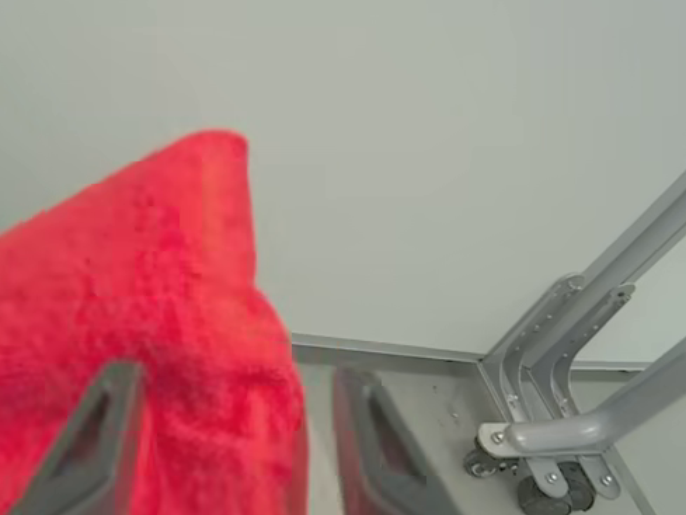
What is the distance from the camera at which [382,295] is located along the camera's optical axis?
0.87 m

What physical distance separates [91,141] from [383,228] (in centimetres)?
33.6

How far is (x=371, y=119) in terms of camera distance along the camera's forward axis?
0.68 metres

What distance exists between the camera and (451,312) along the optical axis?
36.19 inches

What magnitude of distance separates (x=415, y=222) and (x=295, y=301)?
16.4 centimetres

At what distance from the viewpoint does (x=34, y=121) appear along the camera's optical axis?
21.85 inches

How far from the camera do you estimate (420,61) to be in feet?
2.13

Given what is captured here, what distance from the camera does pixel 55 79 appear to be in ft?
1.76

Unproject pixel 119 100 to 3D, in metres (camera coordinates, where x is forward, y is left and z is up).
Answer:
(0.570, 0.185, 0.131)

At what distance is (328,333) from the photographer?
0.89m

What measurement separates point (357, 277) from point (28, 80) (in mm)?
431

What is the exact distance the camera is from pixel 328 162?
0.70m

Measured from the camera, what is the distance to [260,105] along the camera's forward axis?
0.62 meters

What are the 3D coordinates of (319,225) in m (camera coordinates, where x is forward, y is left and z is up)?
(0.751, 0.026, 0.034)

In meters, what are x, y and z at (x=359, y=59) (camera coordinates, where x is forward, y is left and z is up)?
(0.629, -0.012, 0.170)
